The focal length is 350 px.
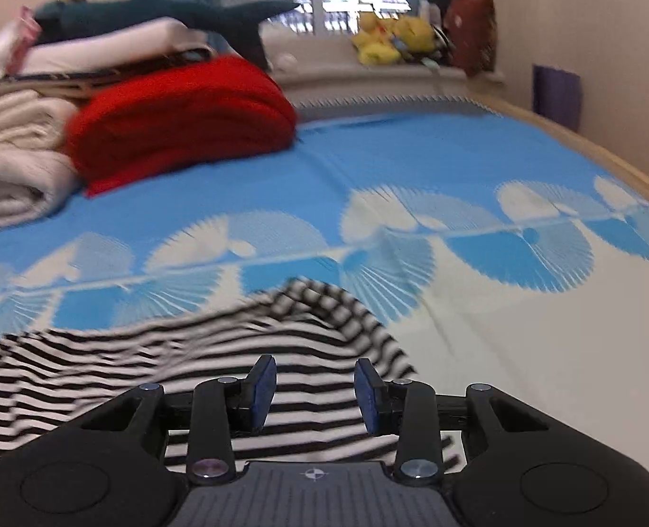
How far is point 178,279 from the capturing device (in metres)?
0.467

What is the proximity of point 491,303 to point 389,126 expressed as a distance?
745 mm

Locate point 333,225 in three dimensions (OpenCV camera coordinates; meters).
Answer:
(0.014, -0.060, 0.548)

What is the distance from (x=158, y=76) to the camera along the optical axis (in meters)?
0.717

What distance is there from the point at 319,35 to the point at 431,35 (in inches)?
32.42

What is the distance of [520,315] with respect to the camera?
0.364 metres

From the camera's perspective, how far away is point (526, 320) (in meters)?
0.356

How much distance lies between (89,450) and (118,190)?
0.884 metres

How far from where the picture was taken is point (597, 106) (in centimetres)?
98.9

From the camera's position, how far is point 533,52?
1.092 metres

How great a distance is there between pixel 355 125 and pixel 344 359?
0.877 m

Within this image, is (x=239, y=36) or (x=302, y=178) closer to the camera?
(x=302, y=178)

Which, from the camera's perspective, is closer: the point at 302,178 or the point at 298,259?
the point at 298,259

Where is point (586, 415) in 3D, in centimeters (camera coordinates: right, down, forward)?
(25.2, 14.1, 24.7)

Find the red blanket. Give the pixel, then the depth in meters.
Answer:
(186, 115), 0.724 meters

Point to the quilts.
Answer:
[1,163]

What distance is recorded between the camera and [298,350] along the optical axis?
0.277 meters

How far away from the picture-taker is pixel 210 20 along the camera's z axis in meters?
0.781

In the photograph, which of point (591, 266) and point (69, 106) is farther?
point (69, 106)
